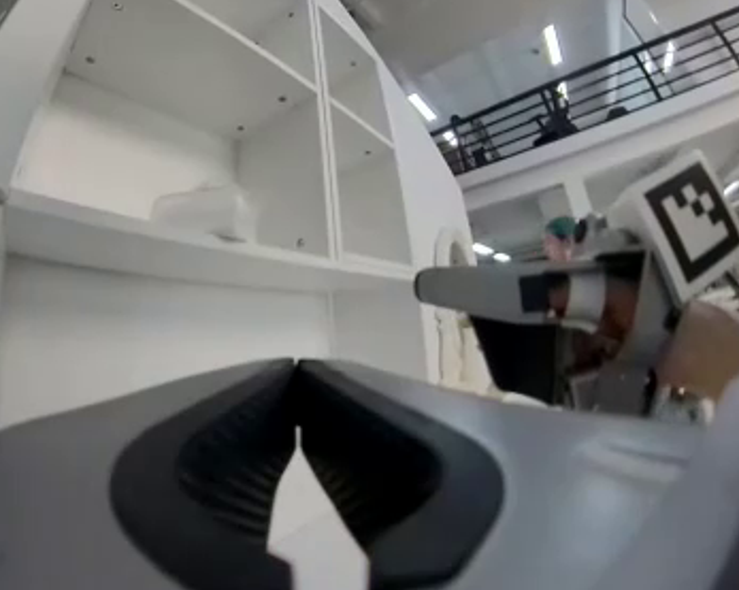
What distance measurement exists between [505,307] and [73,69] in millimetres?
644

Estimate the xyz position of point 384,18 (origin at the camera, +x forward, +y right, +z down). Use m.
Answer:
(4.355, 0.537, -4.750)

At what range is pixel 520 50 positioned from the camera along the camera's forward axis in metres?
4.625

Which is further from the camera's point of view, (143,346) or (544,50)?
(544,50)

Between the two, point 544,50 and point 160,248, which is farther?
point 544,50

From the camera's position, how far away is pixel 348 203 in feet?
2.625

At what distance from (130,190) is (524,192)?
4.398m

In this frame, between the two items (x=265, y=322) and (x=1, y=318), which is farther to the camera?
(x=265, y=322)

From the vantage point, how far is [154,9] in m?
0.239

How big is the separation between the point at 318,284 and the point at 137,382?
361 millimetres

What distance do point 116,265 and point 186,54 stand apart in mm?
338

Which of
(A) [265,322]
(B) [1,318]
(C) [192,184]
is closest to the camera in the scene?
(B) [1,318]

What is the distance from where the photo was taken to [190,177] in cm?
50.8

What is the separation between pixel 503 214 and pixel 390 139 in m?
4.854

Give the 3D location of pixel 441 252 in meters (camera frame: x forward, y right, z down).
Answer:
(1.610, 0.358, -0.200)

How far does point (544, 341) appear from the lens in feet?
0.731

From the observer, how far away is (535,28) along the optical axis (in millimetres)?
4293

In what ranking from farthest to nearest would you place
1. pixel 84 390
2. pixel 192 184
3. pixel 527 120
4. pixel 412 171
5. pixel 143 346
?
pixel 527 120, pixel 412 171, pixel 192 184, pixel 143 346, pixel 84 390

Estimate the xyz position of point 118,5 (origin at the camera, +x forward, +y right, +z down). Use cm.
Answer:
(21.0, -30.8, -35.4)

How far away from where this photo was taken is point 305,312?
29.42 inches

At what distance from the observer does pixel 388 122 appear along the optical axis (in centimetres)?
74.1

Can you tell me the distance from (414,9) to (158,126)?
6146mm

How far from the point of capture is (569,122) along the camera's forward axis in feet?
13.768
